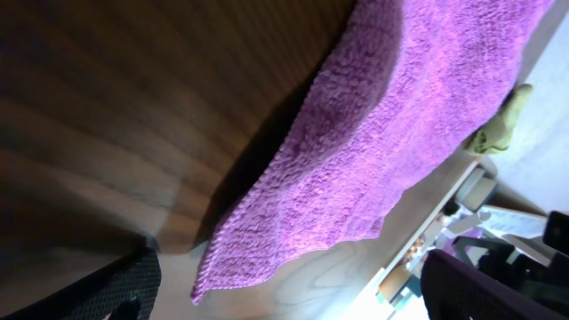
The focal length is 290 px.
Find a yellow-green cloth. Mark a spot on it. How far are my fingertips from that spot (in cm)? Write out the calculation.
Where the fingertips would meet: pixel (283, 262), depth ~ 9.5 cm
Yellow-green cloth: pixel (492, 136), depth ~ 54.0 cm
Ahead = object depth - fingertip depth = 54.0 - 9.5 = 44.5 cm
Right of the fingertips ~ 39.0 cm
Down from the fingertips ~ -7.9 cm
Total distance = sqrt(ahead**2 + right**2 + down**2) = sqrt(44.5**2 + 39.0**2 + (-7.9)**2) = 59.7 cm
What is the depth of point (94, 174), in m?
0.070
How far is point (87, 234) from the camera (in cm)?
7.9
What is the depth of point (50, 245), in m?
0.073
